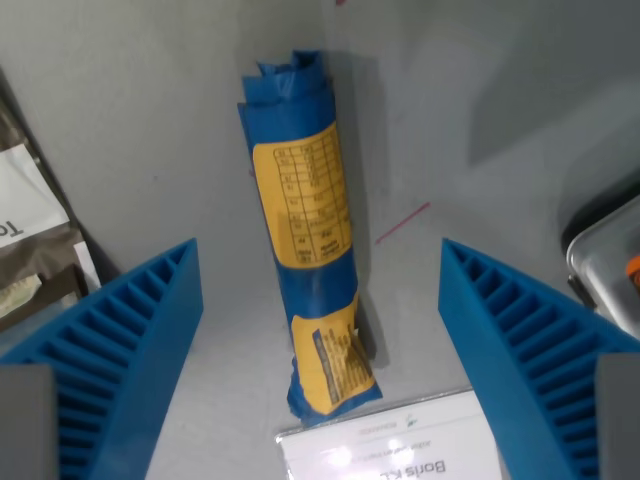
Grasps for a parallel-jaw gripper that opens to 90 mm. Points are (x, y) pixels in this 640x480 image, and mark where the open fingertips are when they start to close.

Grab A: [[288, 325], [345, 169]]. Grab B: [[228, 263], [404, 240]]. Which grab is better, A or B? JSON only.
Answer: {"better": "B", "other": "too_narrow"}

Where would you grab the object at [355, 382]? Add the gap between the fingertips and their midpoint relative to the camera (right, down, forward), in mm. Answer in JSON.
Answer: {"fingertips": [[251, 254], [378, 234]], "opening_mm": 54, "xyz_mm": [-4, -1, 252]}

